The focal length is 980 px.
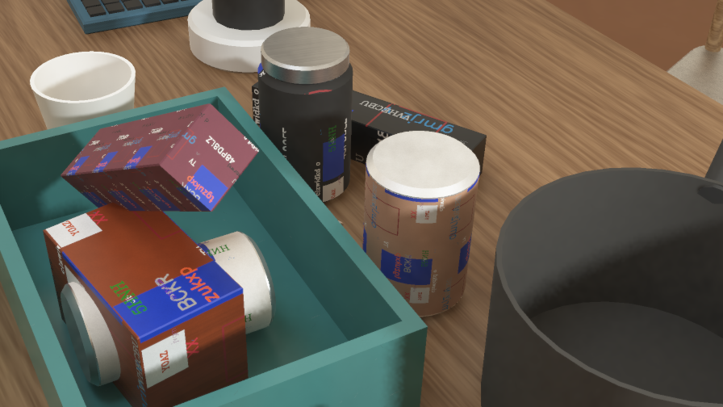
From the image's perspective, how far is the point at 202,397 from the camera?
1.693 feet

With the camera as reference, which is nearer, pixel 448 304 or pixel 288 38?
pixel 448 304

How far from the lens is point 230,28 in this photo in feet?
3.060

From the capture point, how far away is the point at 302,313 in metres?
0.672

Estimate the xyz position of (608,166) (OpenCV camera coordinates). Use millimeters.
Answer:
(208, -31, 829)

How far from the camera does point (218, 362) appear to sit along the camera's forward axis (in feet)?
1.956

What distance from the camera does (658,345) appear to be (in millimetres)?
657

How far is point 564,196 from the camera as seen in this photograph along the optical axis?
622 mm

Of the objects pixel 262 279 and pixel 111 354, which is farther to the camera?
pixel 262 279

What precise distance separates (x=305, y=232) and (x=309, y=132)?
0.302 feet

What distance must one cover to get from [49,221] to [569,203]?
0.388 meters

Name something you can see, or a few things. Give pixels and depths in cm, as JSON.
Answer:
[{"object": "box", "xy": [154, 303], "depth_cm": 56.3}, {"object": "jar", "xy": [309, 104], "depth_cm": 71.1}, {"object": "can", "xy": [421, 216], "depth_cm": 61.8}]

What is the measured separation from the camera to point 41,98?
737mm

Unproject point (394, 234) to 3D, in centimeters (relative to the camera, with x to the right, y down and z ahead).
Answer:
(2.1, 2.0, 63.3)

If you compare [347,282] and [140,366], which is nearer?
[140,366]

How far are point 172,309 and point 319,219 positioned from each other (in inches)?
4.88

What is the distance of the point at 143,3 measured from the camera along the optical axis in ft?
3.332

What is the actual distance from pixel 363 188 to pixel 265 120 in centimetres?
10.6
